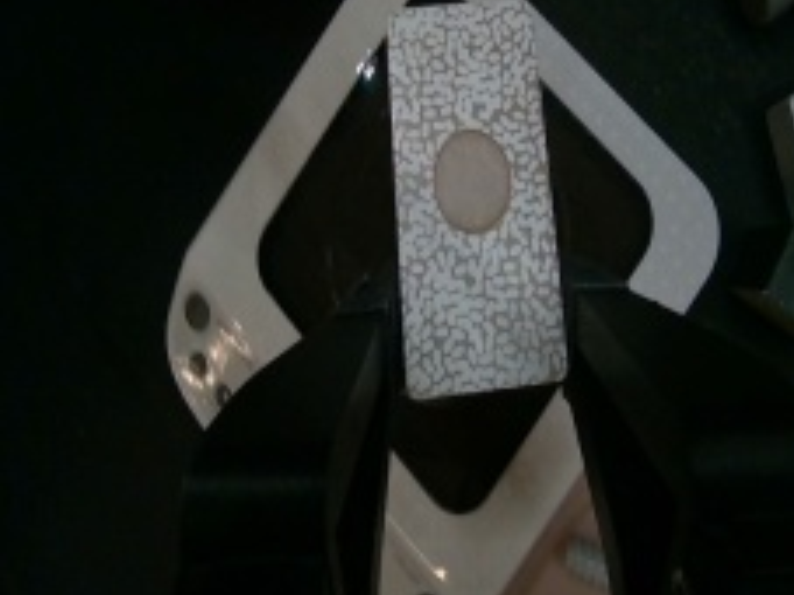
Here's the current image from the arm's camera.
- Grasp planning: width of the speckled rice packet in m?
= 0.034
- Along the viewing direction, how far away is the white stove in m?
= 0.232
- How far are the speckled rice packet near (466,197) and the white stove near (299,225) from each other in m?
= 0.127
